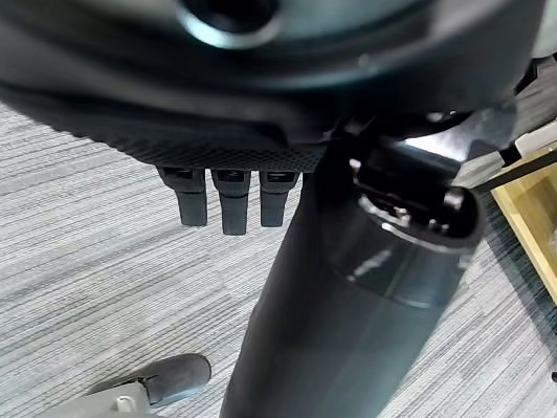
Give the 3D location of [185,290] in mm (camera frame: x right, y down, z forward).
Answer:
(-163, 143, 543)

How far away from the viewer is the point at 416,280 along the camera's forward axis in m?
0.06

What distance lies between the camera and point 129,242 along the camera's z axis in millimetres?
535

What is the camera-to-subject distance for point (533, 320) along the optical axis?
2.676 feet

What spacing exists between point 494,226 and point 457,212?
96.9 centimetres

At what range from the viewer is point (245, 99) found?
0.05 m

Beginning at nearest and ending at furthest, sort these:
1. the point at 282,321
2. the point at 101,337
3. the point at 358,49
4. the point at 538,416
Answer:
the point at 358,49 < the point at 282,321 < the point at 101,337 < the point at 538,416

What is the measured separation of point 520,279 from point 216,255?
81.2 cm

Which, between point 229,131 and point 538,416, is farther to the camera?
point 538,416

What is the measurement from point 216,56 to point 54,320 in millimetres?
573

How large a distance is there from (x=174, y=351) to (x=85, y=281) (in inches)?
7.21

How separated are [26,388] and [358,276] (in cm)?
59.4

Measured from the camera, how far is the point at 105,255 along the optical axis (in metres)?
0.52

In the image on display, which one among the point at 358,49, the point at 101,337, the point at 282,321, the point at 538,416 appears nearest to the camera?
the point at 358,49

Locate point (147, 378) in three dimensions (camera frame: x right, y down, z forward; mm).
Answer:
(-202, 261, 468)

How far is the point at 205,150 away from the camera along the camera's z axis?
0.07m

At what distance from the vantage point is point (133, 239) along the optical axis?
53.8 cm

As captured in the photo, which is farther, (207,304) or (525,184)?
(525,184)

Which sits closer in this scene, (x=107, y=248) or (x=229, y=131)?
(x=229, y=131)

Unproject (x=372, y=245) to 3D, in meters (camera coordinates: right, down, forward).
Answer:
(0.017, 0.007, 0.056)

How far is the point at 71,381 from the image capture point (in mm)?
458

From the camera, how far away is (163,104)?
0.05 meters

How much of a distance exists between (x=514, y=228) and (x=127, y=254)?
872 mm
